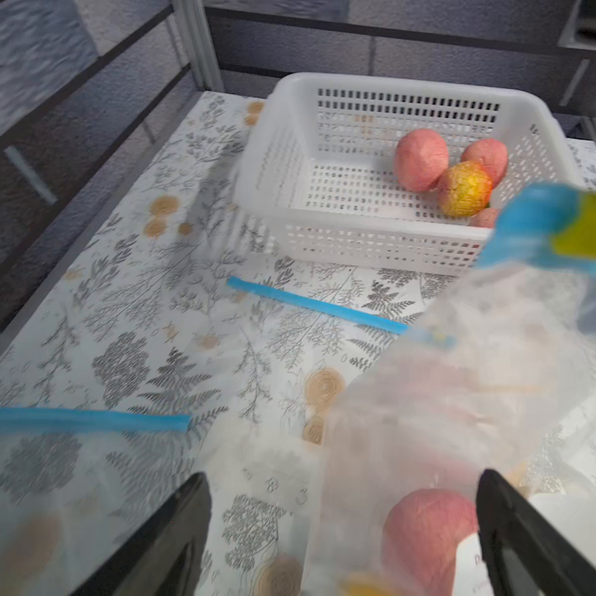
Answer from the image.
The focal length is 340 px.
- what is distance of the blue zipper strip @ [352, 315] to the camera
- 37.2 cm
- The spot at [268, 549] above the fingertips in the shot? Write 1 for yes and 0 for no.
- 0
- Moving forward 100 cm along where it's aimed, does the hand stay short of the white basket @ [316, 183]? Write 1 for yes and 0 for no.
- 0
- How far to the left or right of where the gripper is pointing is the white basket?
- left: 3.3 cm
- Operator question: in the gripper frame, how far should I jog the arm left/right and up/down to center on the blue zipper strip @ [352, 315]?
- right: 1.5 cm / down: 9.8 cm
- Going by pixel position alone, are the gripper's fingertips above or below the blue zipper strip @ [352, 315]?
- below
